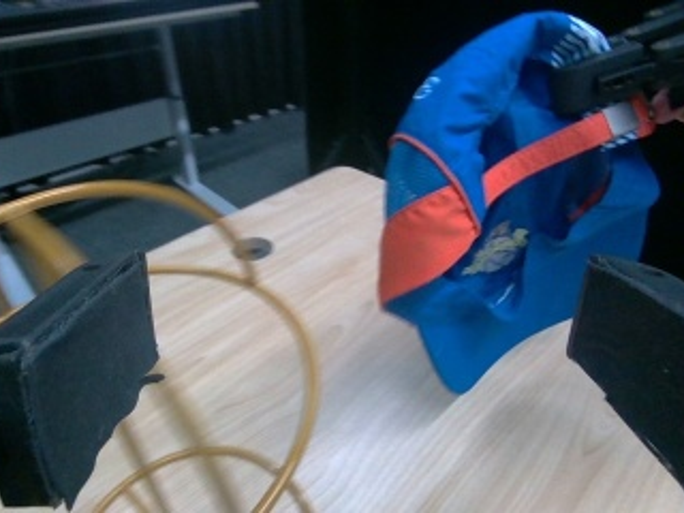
Measured in 3D, the distance from the surface at (x=516, y=360) to the cap at (x=507, y=246) is 0.164 m.
By my estimate, the surface at (x=86, y=22) is 0.971 m from the camera.
Of the cap at (x=507, y=246) and the surface at (x=52, y=345), the one farther from the camera is the cap at (x=507, y=246).
Relative to the surface at (x=584, y=206), the surface at (x=125, y=223) is further back by 1.457 m.
For the surface at (x=482, y=253) versus the surface at (x=516, y=360), closer to the camera is the surface at (x=482, y=253).
